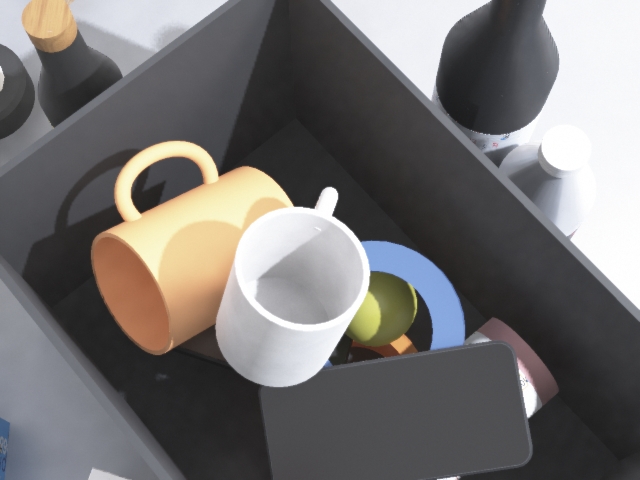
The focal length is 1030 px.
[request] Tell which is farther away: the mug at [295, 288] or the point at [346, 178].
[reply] The point at [346, 178]
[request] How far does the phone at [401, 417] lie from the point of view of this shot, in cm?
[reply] Roughly 63.1 cm
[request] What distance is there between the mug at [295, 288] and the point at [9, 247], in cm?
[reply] Roughly 19.4 cm
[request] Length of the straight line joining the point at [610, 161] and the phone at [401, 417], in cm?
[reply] Roughly 33.2 cm
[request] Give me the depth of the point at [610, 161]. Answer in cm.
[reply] Roughly 84.2 cm
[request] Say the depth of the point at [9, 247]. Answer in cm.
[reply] Roughly 67.6 cm
